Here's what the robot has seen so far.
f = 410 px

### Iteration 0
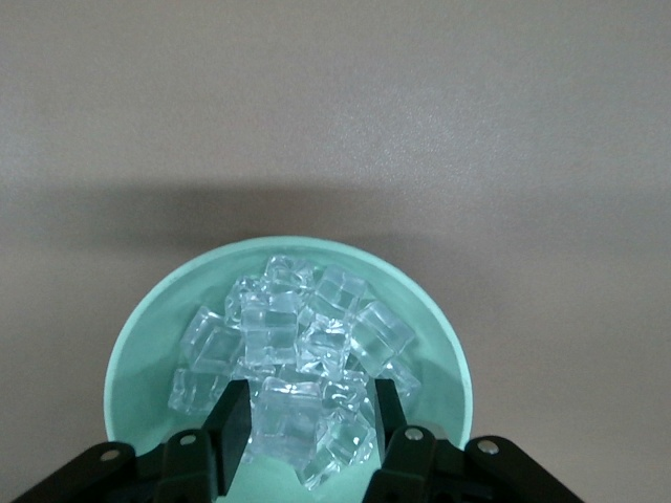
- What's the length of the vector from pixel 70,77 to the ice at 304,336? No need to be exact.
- 15 cm.
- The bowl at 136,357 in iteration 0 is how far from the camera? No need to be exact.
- 15 cm.

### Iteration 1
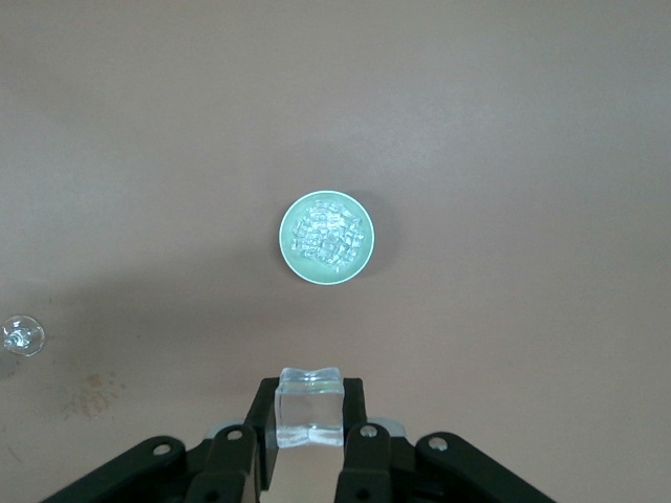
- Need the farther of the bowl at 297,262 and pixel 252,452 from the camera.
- The bowl at 297,262.
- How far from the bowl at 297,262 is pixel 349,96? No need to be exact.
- 25 cm.
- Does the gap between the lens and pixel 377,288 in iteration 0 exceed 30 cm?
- No.
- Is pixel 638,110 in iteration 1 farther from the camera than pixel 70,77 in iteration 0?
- Yes.
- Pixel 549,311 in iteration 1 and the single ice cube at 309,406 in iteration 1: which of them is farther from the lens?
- Pixel 549,311 in iteration 1.
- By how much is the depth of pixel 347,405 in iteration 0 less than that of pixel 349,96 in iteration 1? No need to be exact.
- 41 cm.
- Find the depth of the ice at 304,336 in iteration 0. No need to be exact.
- 17 cm.
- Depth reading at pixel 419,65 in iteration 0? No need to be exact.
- 18 cm.
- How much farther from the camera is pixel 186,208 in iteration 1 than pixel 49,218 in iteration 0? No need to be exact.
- 43 cm.
